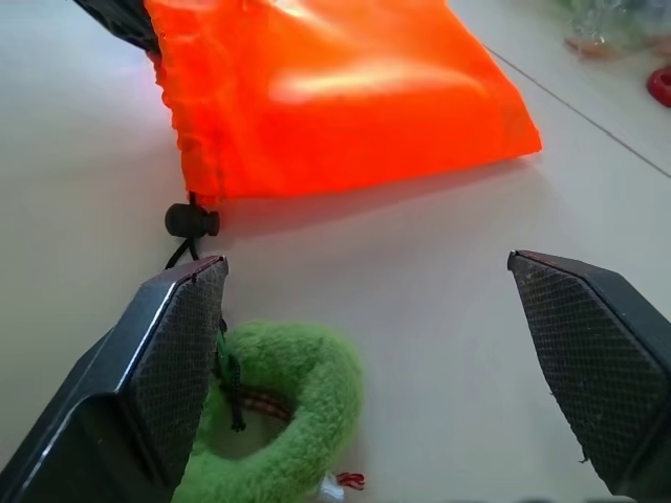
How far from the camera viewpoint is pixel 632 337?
0.061m

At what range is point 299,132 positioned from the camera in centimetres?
18.3

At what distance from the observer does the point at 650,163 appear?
27.3 centimetres

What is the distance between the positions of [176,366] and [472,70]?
0.229 meters

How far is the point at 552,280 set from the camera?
8.3 centimetres

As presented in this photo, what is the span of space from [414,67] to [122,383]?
0.710 ft

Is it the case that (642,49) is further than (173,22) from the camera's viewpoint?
Yes

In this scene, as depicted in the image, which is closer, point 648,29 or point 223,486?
point 223,486

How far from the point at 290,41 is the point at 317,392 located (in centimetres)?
18.0

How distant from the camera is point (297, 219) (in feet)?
0.638

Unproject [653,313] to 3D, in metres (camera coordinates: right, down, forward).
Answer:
(0.051, 0.010, 0.065)

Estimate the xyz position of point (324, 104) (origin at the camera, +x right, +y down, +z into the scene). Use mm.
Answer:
(-3, -67, 188)

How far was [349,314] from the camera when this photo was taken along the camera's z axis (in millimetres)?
165

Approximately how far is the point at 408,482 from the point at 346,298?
70mm

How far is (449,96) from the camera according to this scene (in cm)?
21.2

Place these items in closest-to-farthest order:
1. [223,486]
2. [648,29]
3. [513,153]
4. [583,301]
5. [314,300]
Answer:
[583,301]
[223,486]
[314,300]
[513,153]
[648,29]

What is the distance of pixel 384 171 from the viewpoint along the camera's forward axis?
20.2 centimetres

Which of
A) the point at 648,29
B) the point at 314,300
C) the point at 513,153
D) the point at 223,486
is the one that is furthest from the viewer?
the point at 648,29

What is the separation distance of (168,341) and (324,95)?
152 millimetres

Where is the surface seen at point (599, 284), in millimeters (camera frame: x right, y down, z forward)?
(47, 6, 72)

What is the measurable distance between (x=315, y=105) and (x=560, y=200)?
149mm

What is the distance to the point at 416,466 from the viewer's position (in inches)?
5.23
